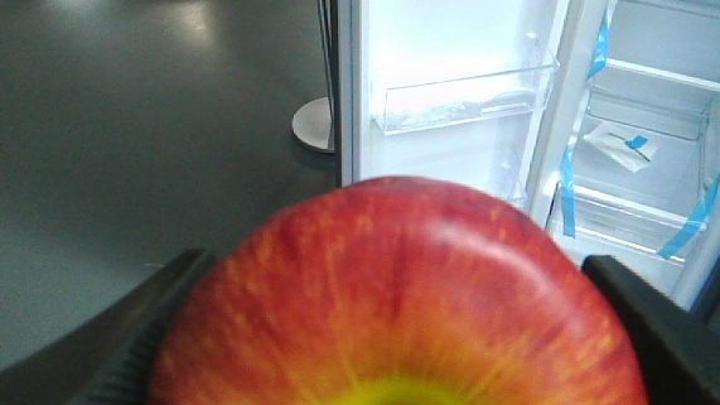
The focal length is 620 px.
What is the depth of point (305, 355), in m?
0.08
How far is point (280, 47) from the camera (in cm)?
240.1
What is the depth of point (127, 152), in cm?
189.2
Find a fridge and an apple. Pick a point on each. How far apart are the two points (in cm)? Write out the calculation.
Fridge: at (570, 35), depth ≈ 98.0 cm
Apple: at (399, 322), depth ≈ 8.0 cm
Offset across the image ≈ 32.5 cm
Depth offset = 98.0 − 8.0 = 90.0 cm
Distance = √(offset across the image² + depth offset²) = √(32.5² + 90.0²) = 95.7 cm
